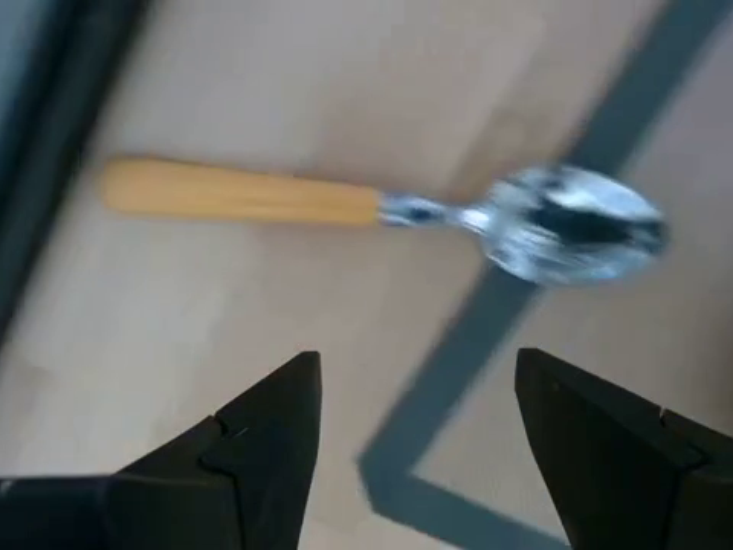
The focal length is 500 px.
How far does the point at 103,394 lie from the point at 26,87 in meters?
0.111

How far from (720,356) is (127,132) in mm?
248

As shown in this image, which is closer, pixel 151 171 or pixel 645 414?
pixel 645 414

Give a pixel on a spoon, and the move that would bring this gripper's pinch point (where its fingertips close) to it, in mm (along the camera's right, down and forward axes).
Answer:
(382, 207), offset (-5, -44, 64)

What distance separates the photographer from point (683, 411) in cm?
21.7

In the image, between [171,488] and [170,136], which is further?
[170,136]

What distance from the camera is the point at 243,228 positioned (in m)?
0.174

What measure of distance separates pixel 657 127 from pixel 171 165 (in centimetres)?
16.8

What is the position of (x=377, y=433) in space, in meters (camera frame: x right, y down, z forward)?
(0.005, 0.066, 0.207)

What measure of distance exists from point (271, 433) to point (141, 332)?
0.133 metres

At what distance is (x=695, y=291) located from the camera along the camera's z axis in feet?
0.647

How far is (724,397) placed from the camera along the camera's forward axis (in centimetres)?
21.6

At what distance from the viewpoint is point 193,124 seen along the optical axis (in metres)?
0.161

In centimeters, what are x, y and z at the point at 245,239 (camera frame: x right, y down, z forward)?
(-4.3, -1.3, 17.5)

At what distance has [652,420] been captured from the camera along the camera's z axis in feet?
0.231

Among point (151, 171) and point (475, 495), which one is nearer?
point (151, 171)

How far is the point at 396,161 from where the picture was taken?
6.72 inches

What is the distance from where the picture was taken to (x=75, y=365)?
7.32 inches
